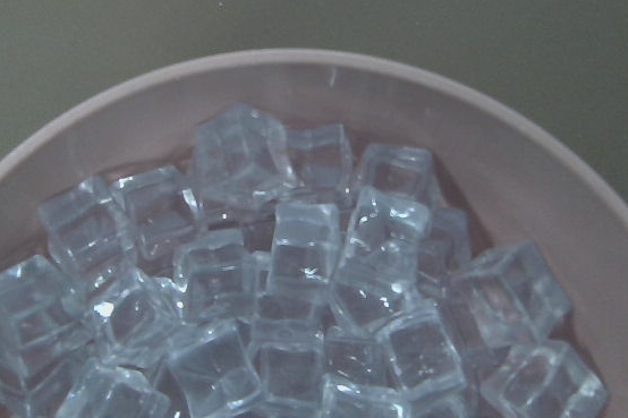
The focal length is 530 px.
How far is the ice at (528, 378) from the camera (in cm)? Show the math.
Physical span ≈ 3.1 cm
Edge pixels: (486, 378), (597, 378)
Span in the image = 597 - 486 = 111 px
Distance from the camera = focal length · physical span / span in the image = 530 · 3.1 / 111 = 14.8 cm
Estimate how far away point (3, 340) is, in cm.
14.1
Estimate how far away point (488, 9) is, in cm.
22.8
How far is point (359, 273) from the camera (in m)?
0.16
